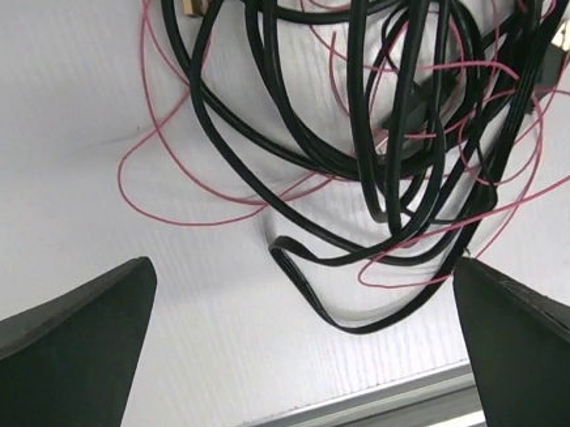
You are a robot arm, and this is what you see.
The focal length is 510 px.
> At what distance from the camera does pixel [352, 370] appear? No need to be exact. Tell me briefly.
30 centimetres.
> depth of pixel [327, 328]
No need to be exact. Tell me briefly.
It's roughly 29 centimetres from the lens.
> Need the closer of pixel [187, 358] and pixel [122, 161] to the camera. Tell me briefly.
Pixel [122, 161], by the look of it.
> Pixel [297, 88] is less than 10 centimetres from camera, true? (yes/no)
No
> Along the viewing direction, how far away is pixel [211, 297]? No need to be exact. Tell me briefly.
Pixel [211, 297] sits about 27 centimetres away.
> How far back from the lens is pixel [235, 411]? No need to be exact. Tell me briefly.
30 centimetres, roughly.
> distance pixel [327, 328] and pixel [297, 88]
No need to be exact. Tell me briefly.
It's about 14 centimetres.
